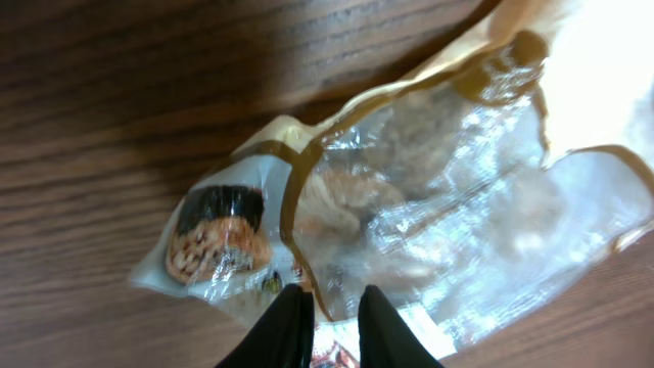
In the pointing direction, the distance still to close between the jaws and the snack bag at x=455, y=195 is 1.7 inches.
The TCP must translate sideways to align with the snack bag, by 2.0 inches right.
